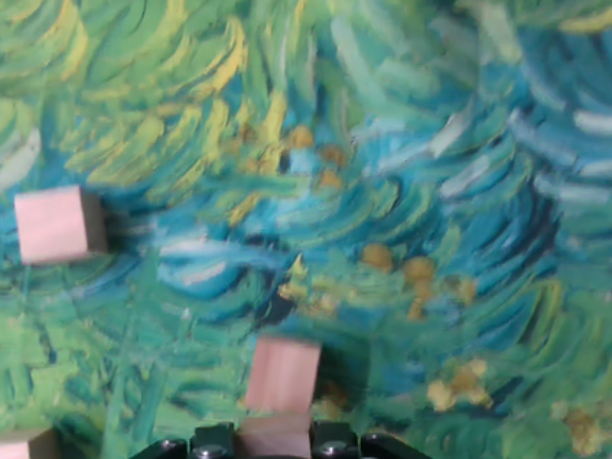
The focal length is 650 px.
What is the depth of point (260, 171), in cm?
31.4
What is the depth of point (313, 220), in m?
0.310
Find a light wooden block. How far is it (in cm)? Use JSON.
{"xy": [285, 365], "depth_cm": 28.5}
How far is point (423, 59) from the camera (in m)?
0.306
